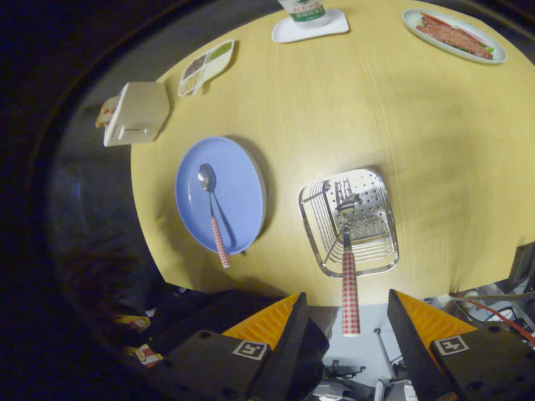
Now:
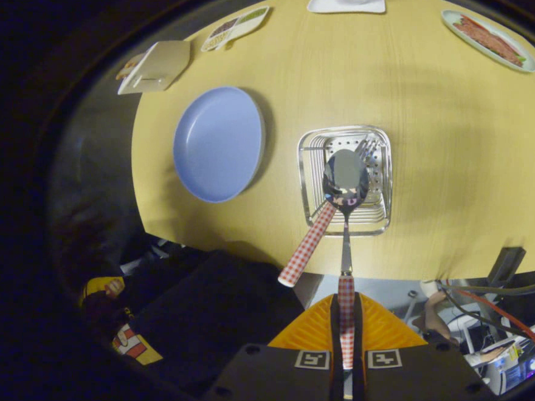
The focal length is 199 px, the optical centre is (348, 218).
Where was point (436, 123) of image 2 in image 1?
[426, 143]
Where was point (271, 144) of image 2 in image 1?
[271, 191]
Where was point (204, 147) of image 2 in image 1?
[207, 201]
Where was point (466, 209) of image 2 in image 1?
[473, 220]
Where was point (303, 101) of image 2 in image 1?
[292, 144]
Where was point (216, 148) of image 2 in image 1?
[218, 200]
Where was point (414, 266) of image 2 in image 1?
[436, 284]
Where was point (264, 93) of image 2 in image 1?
[253, 139]
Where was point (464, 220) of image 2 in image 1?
[474, 231]
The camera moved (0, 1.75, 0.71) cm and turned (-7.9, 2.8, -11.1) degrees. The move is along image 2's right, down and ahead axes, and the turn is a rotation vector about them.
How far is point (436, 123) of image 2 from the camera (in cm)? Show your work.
In image 1: (426, 143)
Lens distortion: too large to triangulate
Depth by eye ≈ 21.2 cm
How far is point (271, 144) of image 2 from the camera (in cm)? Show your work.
In image 1: (271, 191)
Lens distortion: too large to triangulate
Depth by eye ≈ 25.5 cm
